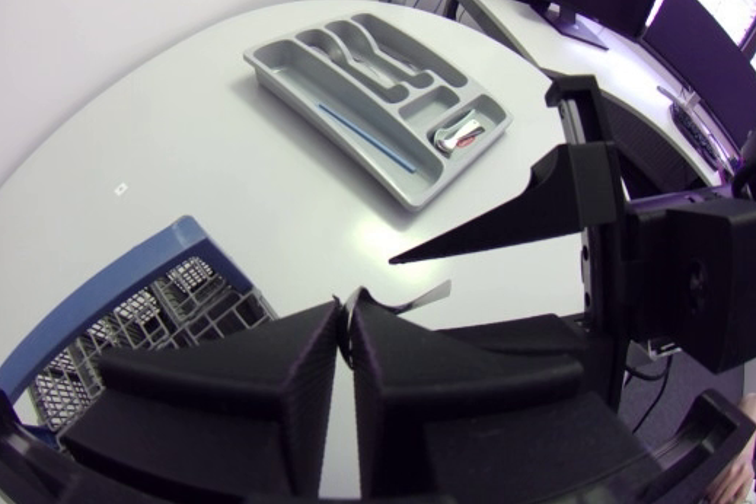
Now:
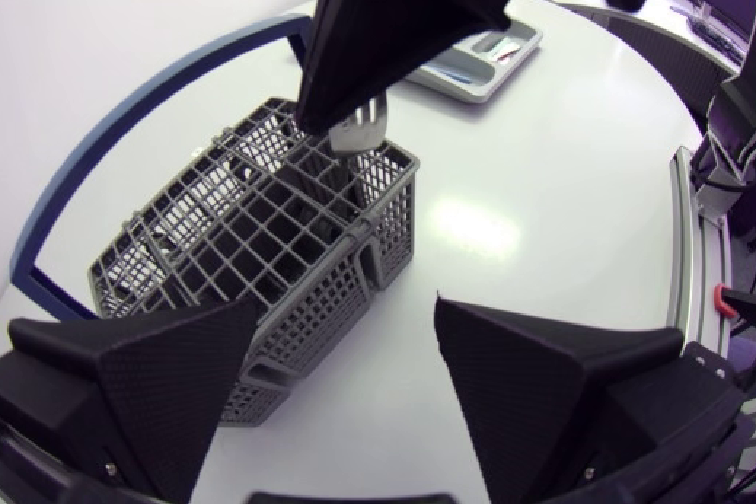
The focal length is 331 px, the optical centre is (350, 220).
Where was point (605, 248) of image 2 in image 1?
hidden
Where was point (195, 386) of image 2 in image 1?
on the gripper
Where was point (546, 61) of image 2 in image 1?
[507, 150]
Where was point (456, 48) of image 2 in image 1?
[409, 126]
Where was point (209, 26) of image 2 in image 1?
[163, 19]
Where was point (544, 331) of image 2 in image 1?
on the gripper
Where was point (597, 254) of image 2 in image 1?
hidden
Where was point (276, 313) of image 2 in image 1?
hidden
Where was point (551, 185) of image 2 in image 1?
[459, 317]
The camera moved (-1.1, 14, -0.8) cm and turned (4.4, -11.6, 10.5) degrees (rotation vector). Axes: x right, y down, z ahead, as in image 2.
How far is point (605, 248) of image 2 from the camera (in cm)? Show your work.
Match in image 1: hidden, so can't triangulate
Depth ≈ 25.8 cm
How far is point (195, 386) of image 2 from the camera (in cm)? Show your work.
Match in image 1: it moves with the camera, so can't triangulate
Depth ≈ 6.4 cm
